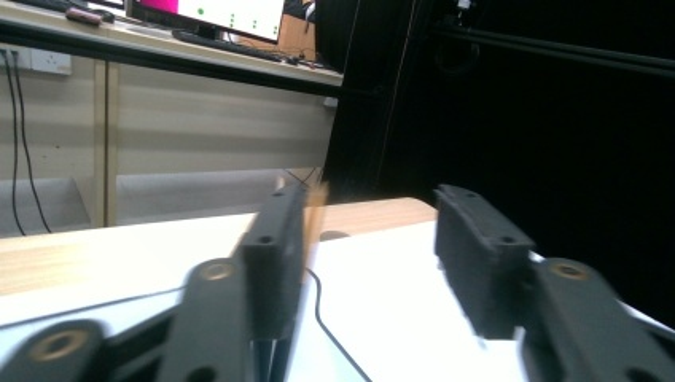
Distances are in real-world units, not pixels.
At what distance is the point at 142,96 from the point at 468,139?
1.192 m

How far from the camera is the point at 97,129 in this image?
3.800 feet

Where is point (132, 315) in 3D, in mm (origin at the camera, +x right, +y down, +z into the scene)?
(-130, 79, 217)

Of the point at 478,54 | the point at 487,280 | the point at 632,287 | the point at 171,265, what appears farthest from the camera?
the point at 478,54

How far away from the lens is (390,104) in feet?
4.530

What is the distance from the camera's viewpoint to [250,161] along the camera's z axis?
5.391 feet

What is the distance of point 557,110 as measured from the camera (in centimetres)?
103.7

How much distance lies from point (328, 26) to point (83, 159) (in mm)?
1478

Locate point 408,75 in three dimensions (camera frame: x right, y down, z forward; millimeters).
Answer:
(274, -450, 1344)

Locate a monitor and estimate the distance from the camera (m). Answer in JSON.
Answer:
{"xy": [223, 18], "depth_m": 1.541}

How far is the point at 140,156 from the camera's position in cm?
131.5

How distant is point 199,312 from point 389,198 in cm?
155.3

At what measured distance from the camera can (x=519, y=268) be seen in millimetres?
69

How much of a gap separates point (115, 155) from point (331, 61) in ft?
4.207

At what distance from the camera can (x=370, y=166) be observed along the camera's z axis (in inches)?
58.92

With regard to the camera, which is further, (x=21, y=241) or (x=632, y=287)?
(x=632, y=287)

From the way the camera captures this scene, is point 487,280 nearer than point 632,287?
Yes

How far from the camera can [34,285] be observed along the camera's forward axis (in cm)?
23.8
